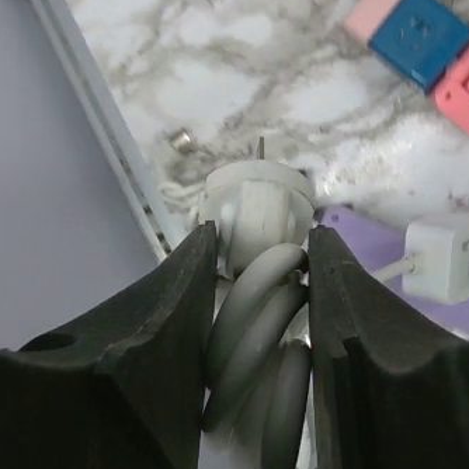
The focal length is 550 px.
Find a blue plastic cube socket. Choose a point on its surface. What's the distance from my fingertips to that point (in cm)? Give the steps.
Where the fingertips would meet: pixel (268, 239), depth ≈ 14.9 cm
Blue plastic cube socket: pixel (420, 37), depth ≈ 42.5 cm
Forward = object depth − fingertip depth = 42.5 − 14.9 = 27.6 cm
Right of the fingertips ≈ 10.6 cm
Down from the fingertips ≈ -12.1 cm
Total distance = √(forward² + right² + down²) = √(27.6² + 10.6² + (-12.1)²) = 31.9 cm
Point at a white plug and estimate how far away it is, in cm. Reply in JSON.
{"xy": [257, 201], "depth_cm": 14.5}
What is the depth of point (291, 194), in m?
0.151
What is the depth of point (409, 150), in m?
0.487
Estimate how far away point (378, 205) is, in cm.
49.5
